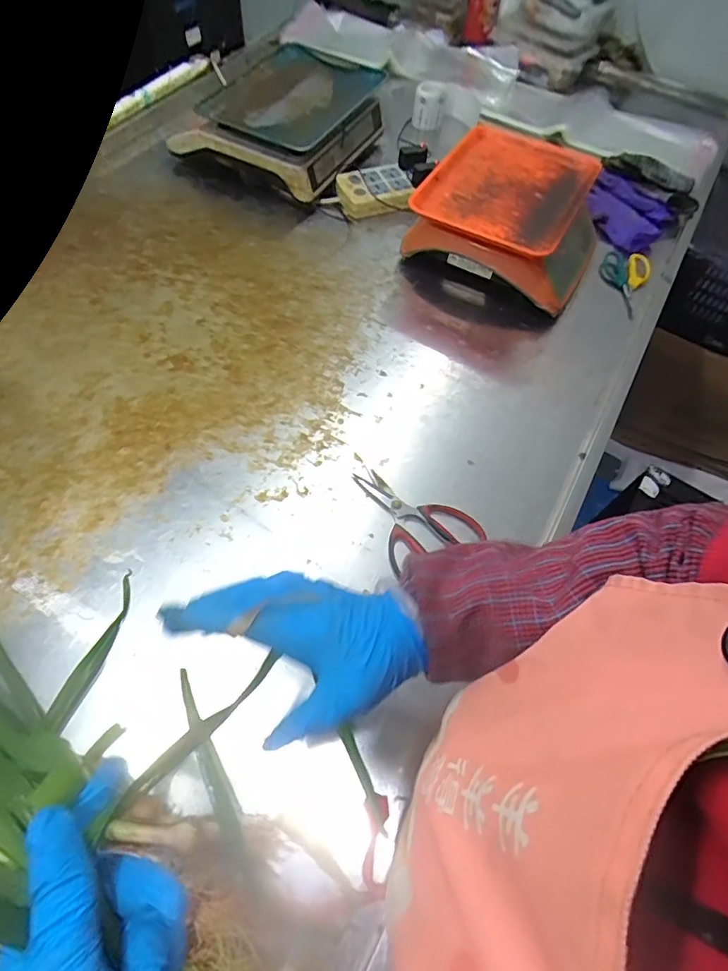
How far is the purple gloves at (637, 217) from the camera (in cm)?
97.0
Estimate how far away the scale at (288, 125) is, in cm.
99.7
